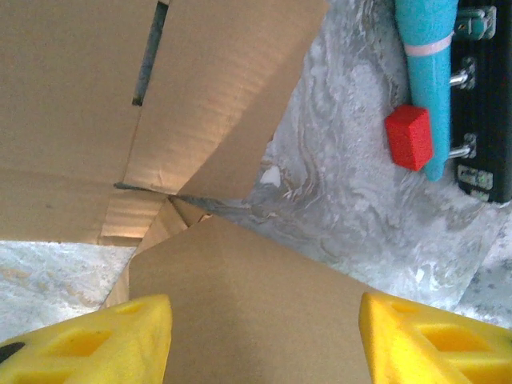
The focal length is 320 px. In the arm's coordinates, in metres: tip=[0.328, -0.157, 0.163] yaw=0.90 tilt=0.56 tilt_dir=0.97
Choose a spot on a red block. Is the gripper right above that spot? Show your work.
Red block: pixel (408, 126)
Where the gripper would land: (146, 171)
Error right in the picture: about 0.234 m
Error up in the picture: about 0.007 m
Picture right, in the arm's axes = (cos(yaw), sin(yaw)) = (cos(0.90), sin(0.90)) = (0.622, 0.783)
Picture up, in the arm's axes = (-sin(yaw), cos(yaw)) = (-0.783, 0.622)
Move = error right * picture right + error up * picture up = 0.234 * (0.622, 0.783) + 0.007 * (-0.783, 0.622) = (0.140, 0.188) m
Goal = tip + move = (0.328, -0.157) + (0.140, 0.188) = (0.468, 0.031) m
Length of the move = sqrt(0.140^2 + 0.188^2) = 0.234 m
Lined up (within 0.02 m)? 0.234 >= 0.02, so no
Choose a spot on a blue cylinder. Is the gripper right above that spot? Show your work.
Blue cylinder: pixel (426, 22)
Where the gripper would land: (146, 171)
Error right in the picture: about 0.219 m
Error up in the picture: about 0.094 m
Picture right, in the arm's axes = (cos(yaw), sin(yaw)) = (cos(0.90), sin(0.90)) = (0.622, 0.783)
Picture up, in the arm's axes = (-sin(yaw), cos(yaw)) = (-0.783, 0.622)
Move = error right * picture right + error up * picture up = 0.219 * (0.622, 0.783) + 0.094 * (-0.783, 0.622) = (0.063, 0.230) m
Goal = tip + move = (0.328, -0.157) + (0.063, 0.230) = (0.391, 0.073) m
Length of the move = sqrt(0.063^2 + 0.230^2) = 0.238 m
Lined up (within 0.02 m)? 0.238 >= 0.02, so no
